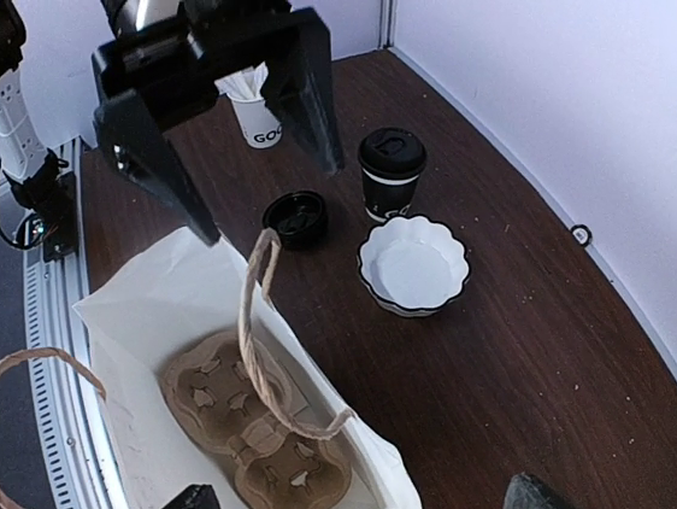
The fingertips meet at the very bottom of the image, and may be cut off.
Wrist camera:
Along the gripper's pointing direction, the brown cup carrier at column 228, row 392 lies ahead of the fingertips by 10in.
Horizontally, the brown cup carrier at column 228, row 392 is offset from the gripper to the left.
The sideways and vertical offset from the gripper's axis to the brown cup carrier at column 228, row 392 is 5in left and 6in down.
